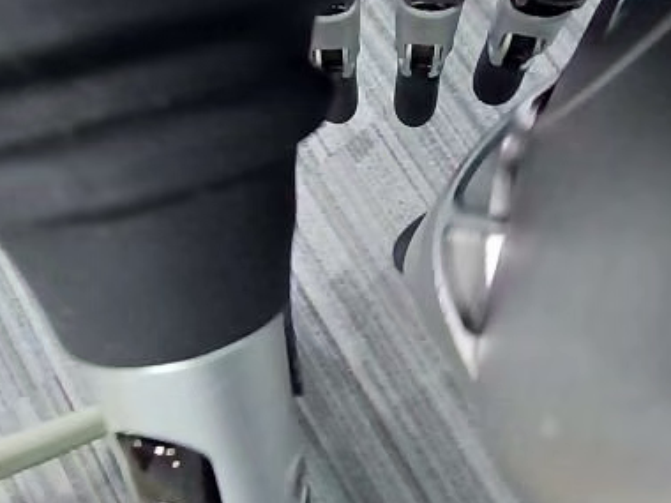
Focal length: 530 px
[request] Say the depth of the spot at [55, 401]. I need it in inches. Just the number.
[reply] 27.9
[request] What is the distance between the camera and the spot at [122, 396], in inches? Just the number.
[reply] 2.4
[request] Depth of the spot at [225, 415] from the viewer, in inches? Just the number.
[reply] 2.6
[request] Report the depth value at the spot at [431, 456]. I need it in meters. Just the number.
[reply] 0.582
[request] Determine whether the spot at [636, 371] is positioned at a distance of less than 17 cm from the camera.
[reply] Yes.
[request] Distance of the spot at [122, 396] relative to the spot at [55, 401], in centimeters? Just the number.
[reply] 75.6
